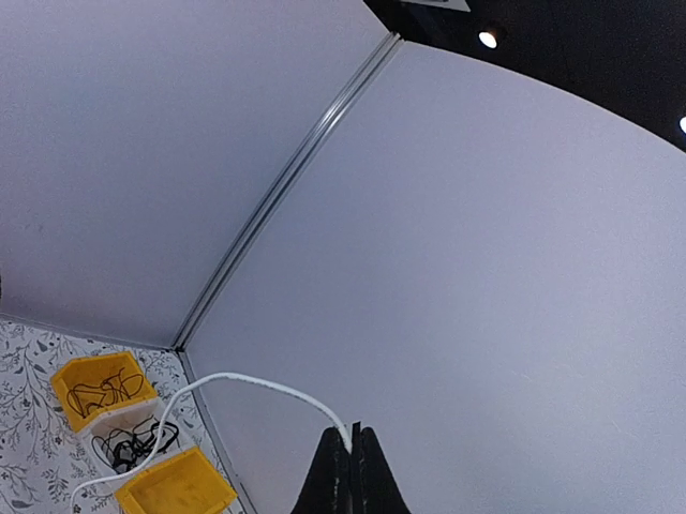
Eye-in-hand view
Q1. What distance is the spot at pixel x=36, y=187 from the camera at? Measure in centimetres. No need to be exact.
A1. 50

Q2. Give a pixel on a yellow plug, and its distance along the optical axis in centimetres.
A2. Can't see any yellow plug.

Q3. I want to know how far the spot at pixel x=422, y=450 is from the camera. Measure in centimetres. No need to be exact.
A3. 46

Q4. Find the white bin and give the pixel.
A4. x=134, y=441

